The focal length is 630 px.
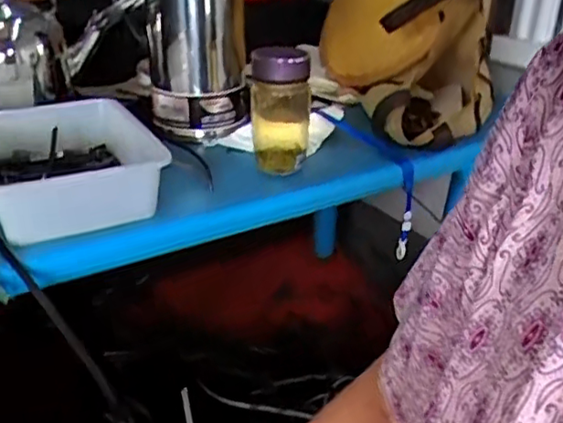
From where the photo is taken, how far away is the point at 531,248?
26.4 cm

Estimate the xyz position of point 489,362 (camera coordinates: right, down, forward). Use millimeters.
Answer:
(90, 65, 272)

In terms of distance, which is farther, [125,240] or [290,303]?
[290,303]

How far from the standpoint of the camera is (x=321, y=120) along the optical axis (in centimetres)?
98.1

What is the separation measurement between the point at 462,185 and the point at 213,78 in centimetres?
47.3

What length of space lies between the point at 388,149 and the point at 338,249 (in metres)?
0.691

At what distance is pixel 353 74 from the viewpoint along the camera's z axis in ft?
3.635

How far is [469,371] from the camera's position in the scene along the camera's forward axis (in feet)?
0.919

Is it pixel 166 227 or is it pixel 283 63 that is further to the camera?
pixel 283 63

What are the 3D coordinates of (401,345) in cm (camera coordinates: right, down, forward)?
(7.1, 7.9, 36.9)

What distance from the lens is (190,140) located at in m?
0.973

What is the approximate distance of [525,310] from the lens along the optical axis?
25.2 cm

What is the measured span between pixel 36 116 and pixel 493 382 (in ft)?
2.533

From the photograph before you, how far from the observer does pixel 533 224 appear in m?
0.264

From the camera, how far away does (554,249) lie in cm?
24.8

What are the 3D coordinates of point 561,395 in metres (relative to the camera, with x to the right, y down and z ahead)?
(0.098, 0.064, 0.220)

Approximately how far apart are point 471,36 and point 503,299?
84.0 cm

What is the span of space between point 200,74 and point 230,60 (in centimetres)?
5.2

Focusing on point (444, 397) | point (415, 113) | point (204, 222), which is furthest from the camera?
point (415, 113)

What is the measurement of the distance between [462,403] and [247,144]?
734 mm

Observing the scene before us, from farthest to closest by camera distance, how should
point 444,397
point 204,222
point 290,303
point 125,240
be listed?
1. point 290,303
2. point 204,222
3. point 125,240
4. point 444,397

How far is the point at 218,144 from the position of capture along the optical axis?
963mm

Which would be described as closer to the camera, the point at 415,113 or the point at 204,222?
the point at 204,222
